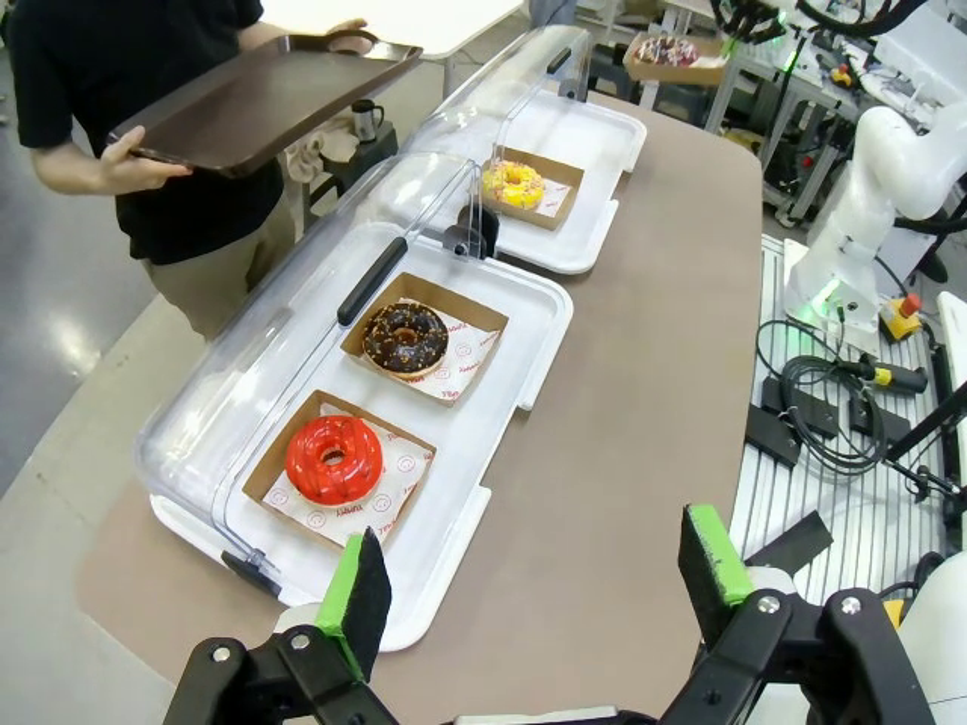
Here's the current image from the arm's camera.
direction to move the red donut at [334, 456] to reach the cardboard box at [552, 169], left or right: right
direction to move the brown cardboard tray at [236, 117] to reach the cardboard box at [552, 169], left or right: right
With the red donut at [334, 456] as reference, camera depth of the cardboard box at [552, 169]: farther.
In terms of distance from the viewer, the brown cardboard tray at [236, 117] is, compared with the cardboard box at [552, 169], closer.
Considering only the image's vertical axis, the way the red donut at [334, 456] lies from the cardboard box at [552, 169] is down.
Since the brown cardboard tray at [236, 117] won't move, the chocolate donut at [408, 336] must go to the left in the image to meet it.
